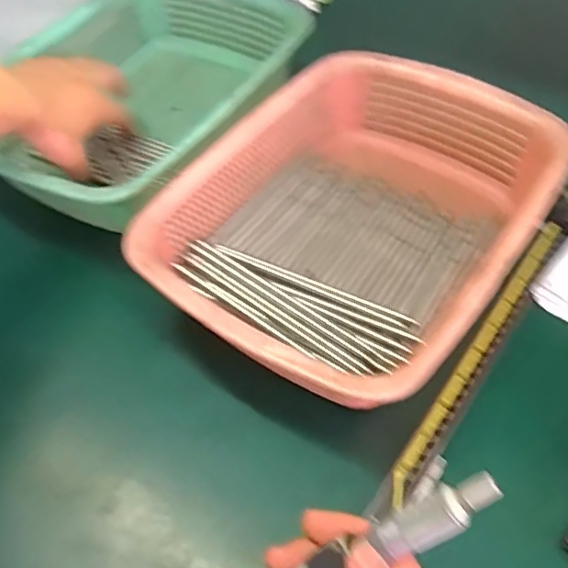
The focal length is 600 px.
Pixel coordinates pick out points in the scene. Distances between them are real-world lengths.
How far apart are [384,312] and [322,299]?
1.70 inches

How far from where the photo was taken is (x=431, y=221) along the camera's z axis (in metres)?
0.48

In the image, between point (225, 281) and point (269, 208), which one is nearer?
point (225, 281)

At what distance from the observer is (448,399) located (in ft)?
1.29

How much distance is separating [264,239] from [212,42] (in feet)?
0.92

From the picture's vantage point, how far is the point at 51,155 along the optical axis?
0.47 m

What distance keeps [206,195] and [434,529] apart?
290mm

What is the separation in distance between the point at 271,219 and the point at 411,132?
0.15 m

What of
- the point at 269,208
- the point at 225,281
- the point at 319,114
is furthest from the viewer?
the point at 319,114

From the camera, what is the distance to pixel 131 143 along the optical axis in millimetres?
566

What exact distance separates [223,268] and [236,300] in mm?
30

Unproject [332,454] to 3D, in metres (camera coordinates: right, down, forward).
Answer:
(0.031, 0.108, 0.379)

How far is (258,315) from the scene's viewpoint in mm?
407

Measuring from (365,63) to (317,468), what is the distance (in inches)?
13.21

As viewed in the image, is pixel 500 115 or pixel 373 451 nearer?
pixel 373 451

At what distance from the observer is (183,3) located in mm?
615

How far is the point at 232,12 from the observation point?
0.60 meters

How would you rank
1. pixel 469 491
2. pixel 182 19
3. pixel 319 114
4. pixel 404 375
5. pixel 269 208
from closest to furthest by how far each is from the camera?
pixel 469 491 < pixel 404 375 < pixel 269 208 < pixel 319 114 < pixel 182 19

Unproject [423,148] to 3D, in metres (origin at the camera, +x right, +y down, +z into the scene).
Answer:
(0.122, -0.119, 0.526)

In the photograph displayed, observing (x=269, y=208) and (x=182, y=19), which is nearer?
(x=269, y=208)

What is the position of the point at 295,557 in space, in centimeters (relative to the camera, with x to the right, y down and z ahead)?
(0.5, 12.7, 27.8)

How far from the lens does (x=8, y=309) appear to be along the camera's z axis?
1.563ft

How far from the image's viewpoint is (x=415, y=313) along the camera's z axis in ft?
1.37
